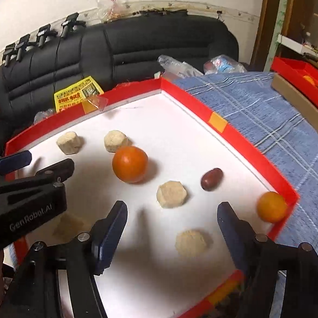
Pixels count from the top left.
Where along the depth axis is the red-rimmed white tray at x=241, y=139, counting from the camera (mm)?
about 185 millimeters
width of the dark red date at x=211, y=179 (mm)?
about 19 millimeters
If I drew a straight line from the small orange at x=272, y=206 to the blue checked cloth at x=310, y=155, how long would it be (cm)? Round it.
about 17 centimeters
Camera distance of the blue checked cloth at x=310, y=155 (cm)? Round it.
about 21 centimeters
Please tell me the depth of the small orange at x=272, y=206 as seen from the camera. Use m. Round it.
about 0.13 meters
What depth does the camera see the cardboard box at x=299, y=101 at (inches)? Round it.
about 11 inches
